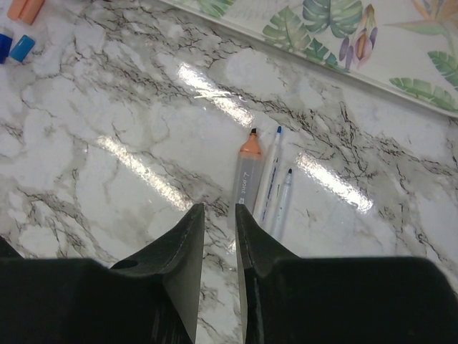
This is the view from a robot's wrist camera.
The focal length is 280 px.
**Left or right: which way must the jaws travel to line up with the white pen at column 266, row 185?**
Right, no doubt.

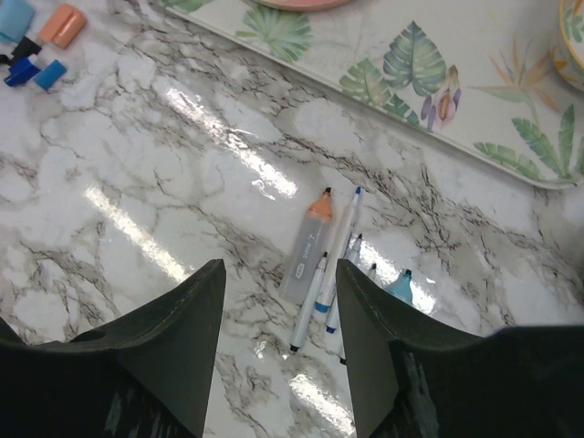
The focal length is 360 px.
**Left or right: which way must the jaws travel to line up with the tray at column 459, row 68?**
Right, no doubt.

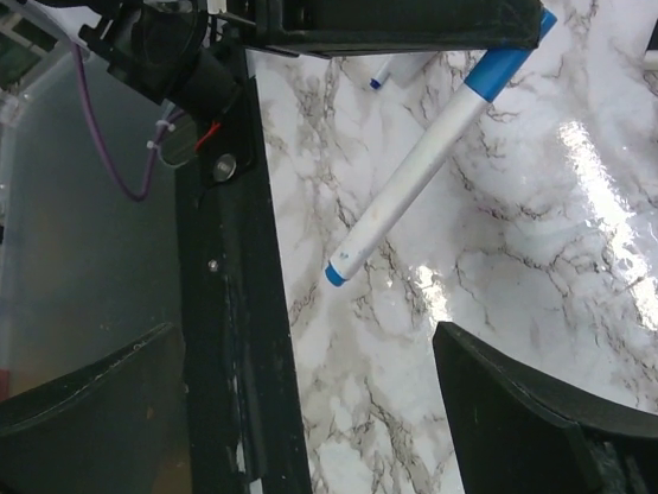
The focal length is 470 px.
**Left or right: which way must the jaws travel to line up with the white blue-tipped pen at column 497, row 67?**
Right, no doubt.

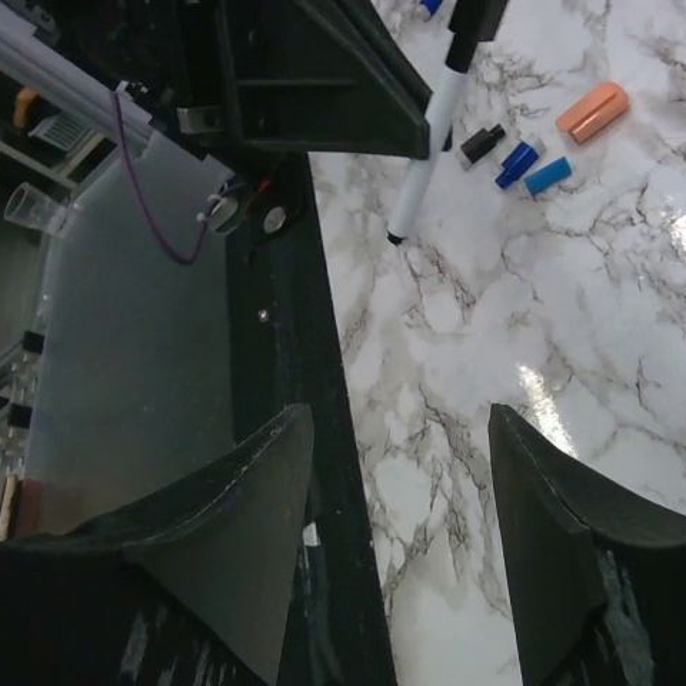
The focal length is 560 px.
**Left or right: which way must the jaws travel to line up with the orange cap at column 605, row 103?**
Right, no doubt.

